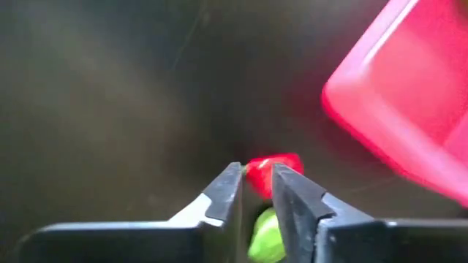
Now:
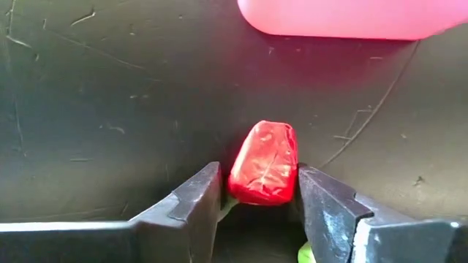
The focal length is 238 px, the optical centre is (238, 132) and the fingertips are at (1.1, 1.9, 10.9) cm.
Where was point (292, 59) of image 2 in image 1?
[333, 138]
